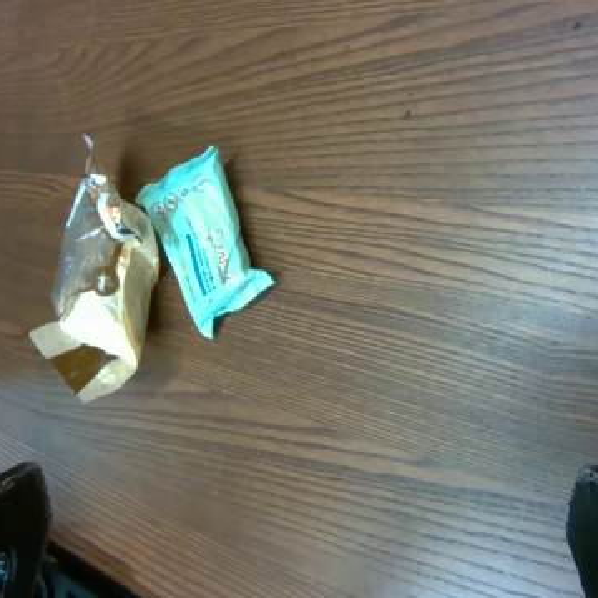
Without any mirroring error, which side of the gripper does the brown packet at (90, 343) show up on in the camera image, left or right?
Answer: Left.
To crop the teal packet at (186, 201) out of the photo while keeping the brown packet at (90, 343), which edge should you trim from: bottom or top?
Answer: Top.
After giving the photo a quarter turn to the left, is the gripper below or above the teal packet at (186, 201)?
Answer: Above.
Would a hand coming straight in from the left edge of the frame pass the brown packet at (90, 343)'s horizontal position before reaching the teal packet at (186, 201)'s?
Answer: Yes.
